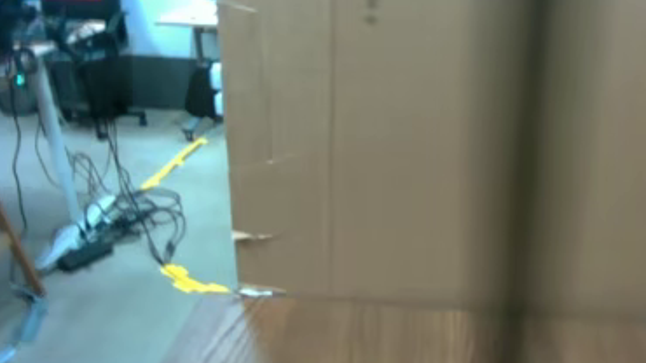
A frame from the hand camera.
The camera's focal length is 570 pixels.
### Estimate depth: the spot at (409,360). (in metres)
0.771 m.

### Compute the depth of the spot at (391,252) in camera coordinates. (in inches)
33.6 in.

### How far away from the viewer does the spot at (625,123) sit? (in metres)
0.710 m.

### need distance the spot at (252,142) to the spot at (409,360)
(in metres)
0.374 m.

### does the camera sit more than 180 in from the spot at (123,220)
No.

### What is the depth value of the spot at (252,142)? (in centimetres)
81.4 cm.

